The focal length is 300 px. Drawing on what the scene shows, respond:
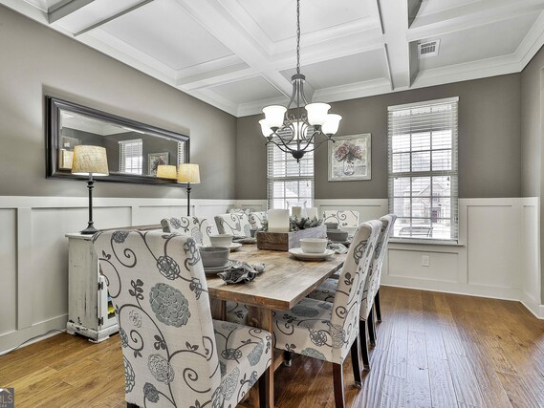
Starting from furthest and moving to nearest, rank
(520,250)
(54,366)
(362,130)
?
(362,130) > (520,250) > (54,366)

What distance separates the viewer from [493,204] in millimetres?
3377

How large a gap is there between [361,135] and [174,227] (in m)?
2.83

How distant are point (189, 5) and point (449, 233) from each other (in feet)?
11.6

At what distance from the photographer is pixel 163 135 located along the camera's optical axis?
330 centimetres

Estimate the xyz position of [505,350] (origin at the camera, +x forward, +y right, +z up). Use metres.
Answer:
(2.21, 1.67, -1.05)

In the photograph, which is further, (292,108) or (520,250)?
(292,108)

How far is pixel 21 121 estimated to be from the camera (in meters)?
2.11

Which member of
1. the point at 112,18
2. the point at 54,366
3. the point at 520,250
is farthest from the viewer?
the point at 520,250

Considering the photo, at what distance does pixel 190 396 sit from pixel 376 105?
3835 mm

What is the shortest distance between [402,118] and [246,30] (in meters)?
2.25

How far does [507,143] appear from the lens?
3.35 m

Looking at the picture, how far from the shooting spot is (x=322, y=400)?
1633 millimetres

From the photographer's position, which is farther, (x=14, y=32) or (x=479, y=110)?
(x=479, y=110)

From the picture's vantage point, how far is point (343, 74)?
3.62 metres

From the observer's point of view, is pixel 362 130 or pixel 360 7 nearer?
pixel 360 7

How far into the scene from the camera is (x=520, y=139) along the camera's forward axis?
3.30 m

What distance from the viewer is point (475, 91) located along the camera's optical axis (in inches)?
136

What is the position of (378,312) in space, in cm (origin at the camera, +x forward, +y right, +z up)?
(271, 95, -98)

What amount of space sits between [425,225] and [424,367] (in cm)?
207

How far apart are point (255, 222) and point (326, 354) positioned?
1.81 meters

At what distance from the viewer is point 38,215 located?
7.26 feet

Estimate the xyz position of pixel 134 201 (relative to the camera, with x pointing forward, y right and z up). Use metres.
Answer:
(2.97, -1.41, 0.03)
